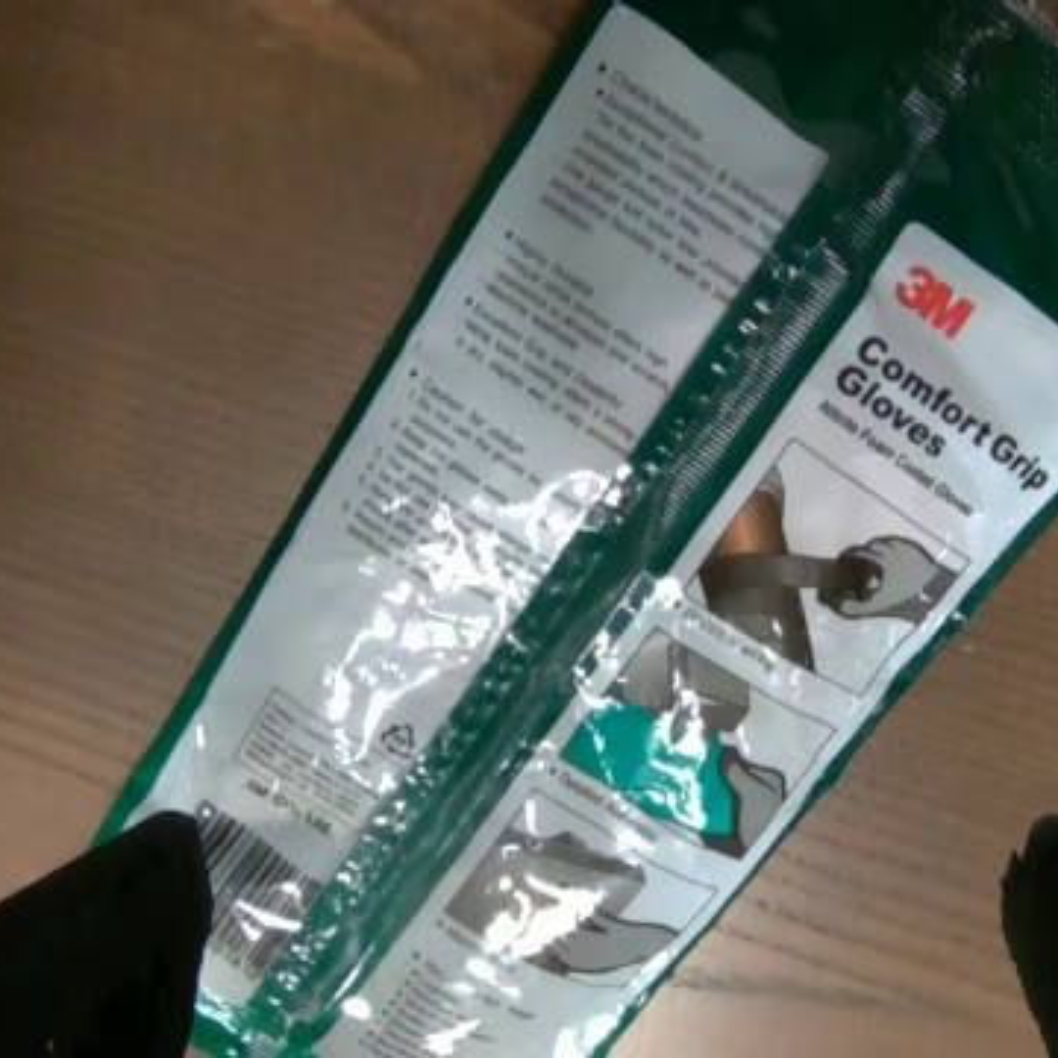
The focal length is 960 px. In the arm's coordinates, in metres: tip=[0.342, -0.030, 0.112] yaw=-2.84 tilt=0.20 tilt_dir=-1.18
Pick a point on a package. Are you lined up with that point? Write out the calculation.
Package: at (865, 239)
Where the gripper would land: (607, 547)
Gap right in the picture: about 0.051 m
Gap up in the picture: about 0.066 m
Picture right, in the arm's axes = (cos(yaw), sin(yaw)) = (cos(-2.84), sin(-2.84)) = (-0.955, -0.297)
Picture up, in the arm's axes = (-sin(yaw), cos(yaw)) = (0.297, -0.955)
Move = gap right * picture right + gap up * picture up = 0.051 * (-0.955, -0.297) + 0.066 * (0.297, -0.955) = (-0.029, -0.078) m
Goal = tip + move = (0.342, -0.030) + (-0.029, -0.078) = (0.313, -0.108) m
Length of the move = sqrt((-0.029)^2 + (-0.078)^2) = 0.083 m
Lined up (within 0.02 m)? 0.083 >= 0.02, so no
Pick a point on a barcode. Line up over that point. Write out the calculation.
Barcode: at (263, 891)
Where the gripper would land: (607, 547)
Gap right in the picture: about -0.087 m
Gap up in the picture: about -0.093 m
Picture right, in the arm's axes = (cos(yaw), sin(yaw)) = (cos(-2.84), sin(-2.84)) = (-0.955, -0.297)
Picture up, in the arm's axes = (-sin(yaw), cos(yaw)) = (0.297, -0.955)
Move = gap right * picture right + gap up * picture up = -0.087 * (-0.955, -0.297) + (-0.093) * (0.297, -0.955) = (0.055, 0.115) m
Goal = tip + move = (0.342, -0.030) + (0.055, 0.115) = (0.397, 0.085) m
Length of the move = sqrt(0.055^2 + 0.115^2) = 0.127 m
Lined up before the move (within 0.02 m)? 0.127 >= 0.02, so no
